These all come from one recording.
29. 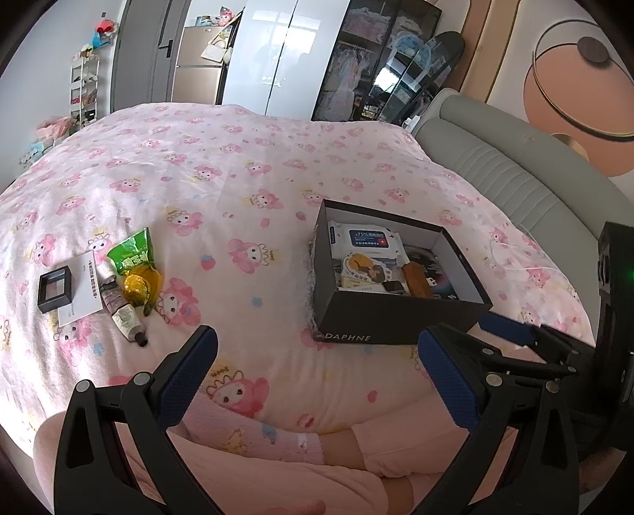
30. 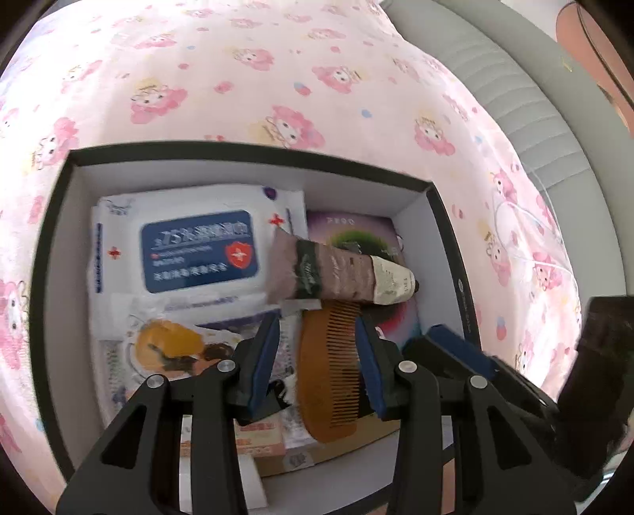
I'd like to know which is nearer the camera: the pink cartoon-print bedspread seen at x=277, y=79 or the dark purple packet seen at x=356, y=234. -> the dark purple packet
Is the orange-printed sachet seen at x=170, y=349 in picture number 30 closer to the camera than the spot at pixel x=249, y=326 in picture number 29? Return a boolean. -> true
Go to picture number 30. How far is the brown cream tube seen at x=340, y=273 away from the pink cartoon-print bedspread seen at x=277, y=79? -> 317 mm
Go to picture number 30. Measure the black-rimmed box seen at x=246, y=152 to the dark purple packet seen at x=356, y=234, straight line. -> 127 mm
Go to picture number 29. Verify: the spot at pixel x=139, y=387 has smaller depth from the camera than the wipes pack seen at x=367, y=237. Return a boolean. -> true
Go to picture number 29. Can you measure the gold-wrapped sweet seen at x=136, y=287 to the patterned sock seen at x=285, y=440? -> 283 mm
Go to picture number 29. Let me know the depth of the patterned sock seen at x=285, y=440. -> 221 mm
